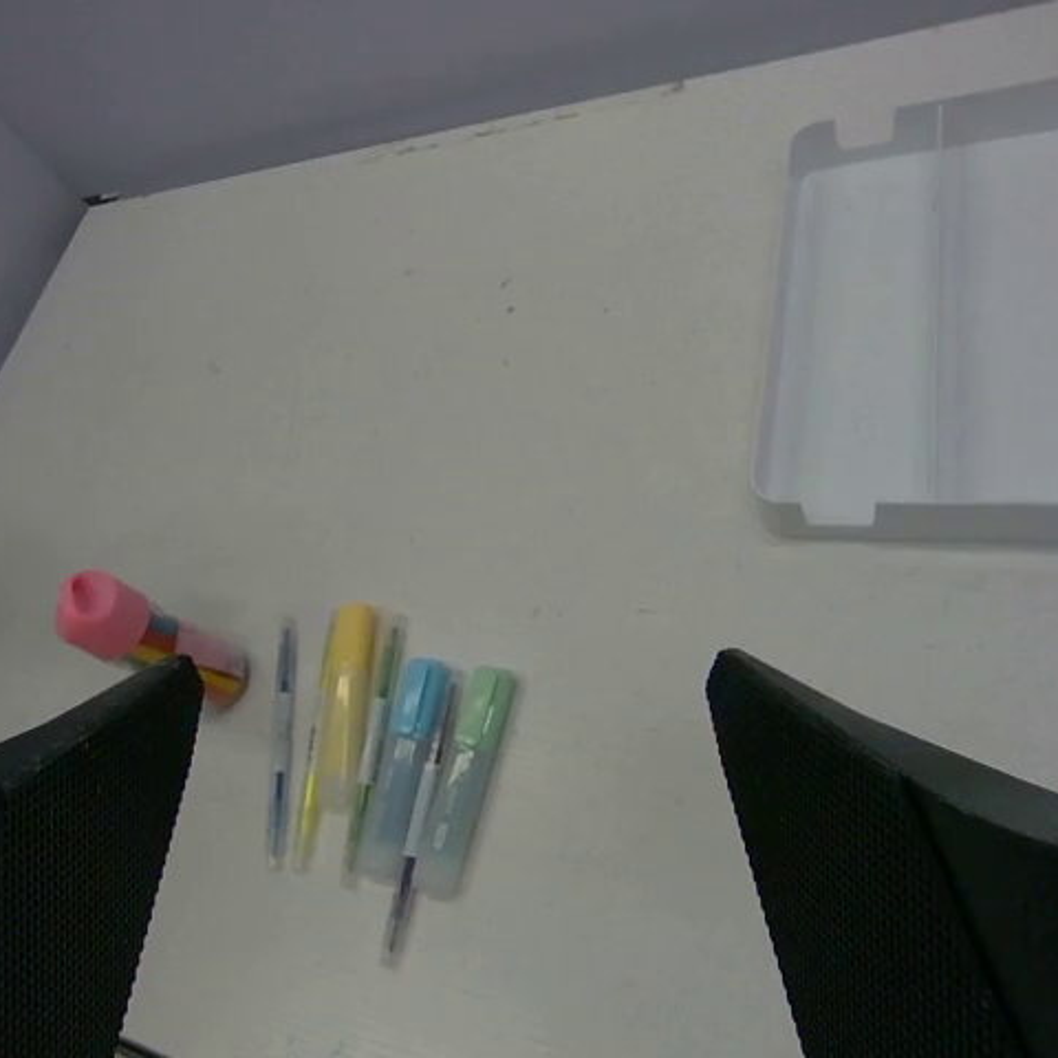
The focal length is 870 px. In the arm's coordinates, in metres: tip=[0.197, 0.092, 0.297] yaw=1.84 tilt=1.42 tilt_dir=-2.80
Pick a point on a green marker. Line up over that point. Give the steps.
Green marker: pixel (389, 655)
Spot straight below the gripper: (742, 885)
Error right in the picture ≈ -0.180 m
Error up in the picture ≈ 0.137 m
Picture right, in the arm's axes = (cos(yaw), sin(yaw)) = (cos(1.84), sin(1.84)) = (-0.266, 0.964)
Picture up, in the arm's axes = (-sin(yaw), cos(yaw)) = (-0.964, -0.266)
Move = error right × picture right + error up × picture up = -0.180 × (-0.266, 0.964) + 0.137 × (-0.964, -0.266) = (-0.084, -0.210) m
Goal = tip + move = (0.197, 0.092) + (-0.084, -0.210) = (0.113, -0.118) m
Distance to move = √((-0.084)² + (-0.210)²) = 0.226 m
Lined up to begin with (within 0.02 m)? 0.226 ≥ 0.02, so no
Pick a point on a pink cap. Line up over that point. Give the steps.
Pink cap: pixel (104, 616)
Spot straight below the gripper: (742, 885)
Error right in the picture ≈ -0.282 m
Error up in the picture ≈ 0.132 m
Picture right, in the arm's axes = (cos(yaw), sin(yaw)) = (cos(1.84), sin(1.84)) = (-0.266, 0.964)
Picture up, in the arm's axes = (-sin(yaw), cos(yaw)) = (-0.964, -0.266)
Move = error right × picture right + error up × picture up = -0.282 × (-0.266, 0.964) + 0.132 × (-0.964, -0.266) = (-0.052, -0.307) m
Goal = tip + move = (0.197, 0.092) + (-0.052, -0.307) = (0.145, -0.215) m
Distance to move = √((-0.052)² + (-0.307)²) = 0.311 m
Lined up to begin with (within 0.02 m)? 0.311 ≥ 0.02, so no
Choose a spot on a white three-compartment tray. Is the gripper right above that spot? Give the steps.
White three-compartment tray: pixel (957, 391)
Spot straight below the gripper: (742, 885)
Error right in the picture ≈ 0.142 m
Error up in the picture ≈ 0.224 m
Picture right, in the arm's axes = (cos(yaw), sin(yaw)) = (cos(1.84), sin(1.84)) = (-0.266, 0.964)
Picture up, in the arm's axes = (-sin(yaw), cos(yaw)) = (-0.964, -0.266)
Move = error right × picture right + error up × picture up = 0.142 × (-0.266, 0.964) + 0.224 × (-0.964, -0.266) = (-0.254, 0.077) m
Goal = tip + move = (0.197, 0.092) + (-0.254, 0.077) = (-0.057, 0.169) m
Distance to move = √((-0.254)² + 0.077²) = 0.265 m
Lined up (within 0.02 m)? 0.265 ≥ 0.02, so no
